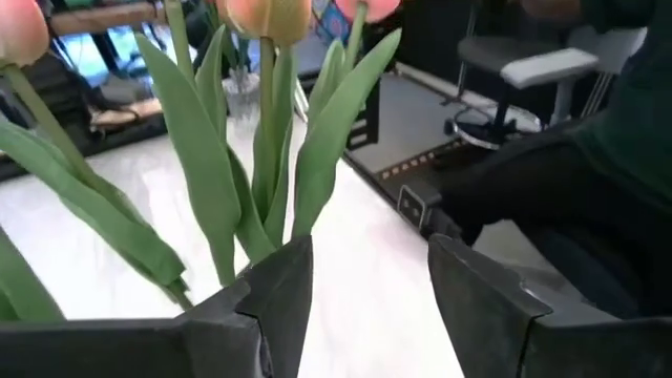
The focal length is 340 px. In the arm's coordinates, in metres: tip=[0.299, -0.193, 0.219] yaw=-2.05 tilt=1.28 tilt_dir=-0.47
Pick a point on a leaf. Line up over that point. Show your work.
Leaf: at (322, 147)
Going straight down, the gripper lands: below the picture
Error right in the picture ~ -0.017 m
Error up in the picture ~ 0.050 m
Picture right, in the arm's axes = (cos(yaw), sin(yaw)) = (cos(-2.05), sin(-2.05)) = (-0.461, -0.887)
Picture up, in the arm's axes = (-sin(yaw), cos(yaw)) = (0.887, -0.461)
Move = error right * picture right + error up * picture up = -0.017 * (-0.461, -0.887) + 0.050 * (0.887, -0.461) = (0.052, -0.008) m
Target = tip + move = (0.299, -0.193) + (0.052, -0.008) = (0.351, -0.201) m
Length of the move = sqrt(0.052**2 + (-0.008)**2) = 0.053 m
Already lined up (within 0.02 m)? 0.053 >= 0.02, so no
